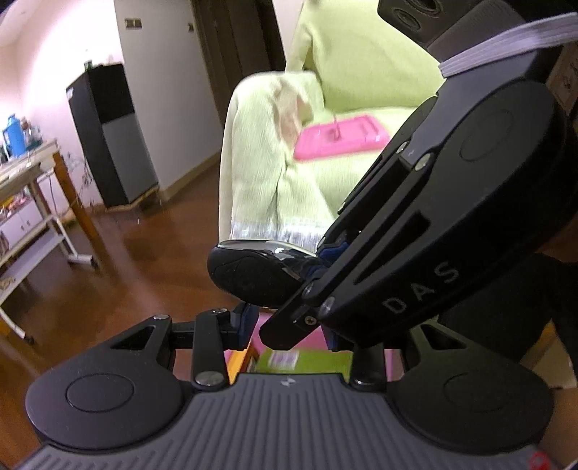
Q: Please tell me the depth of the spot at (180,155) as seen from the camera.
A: 1.850 m
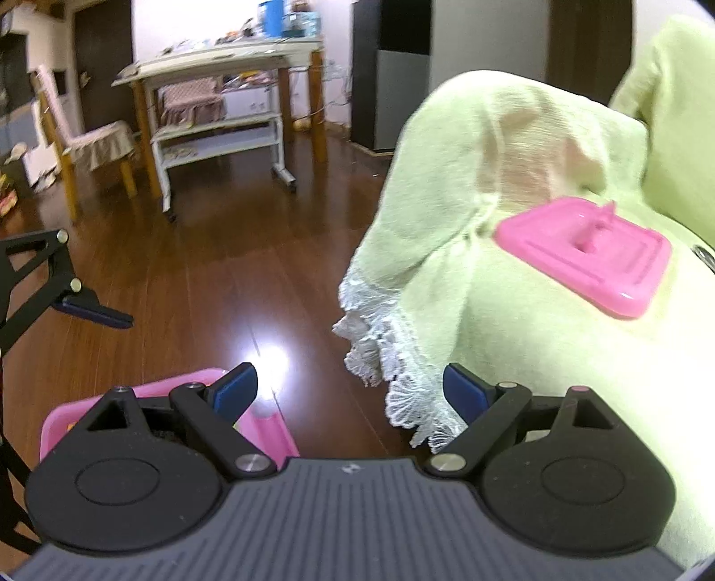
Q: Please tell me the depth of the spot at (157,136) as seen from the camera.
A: 1.193 m
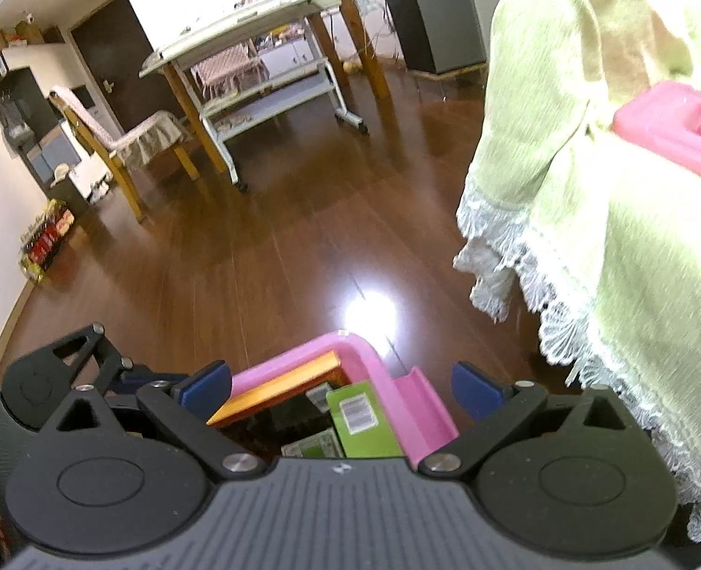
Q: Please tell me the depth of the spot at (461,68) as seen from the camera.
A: 1.321 m
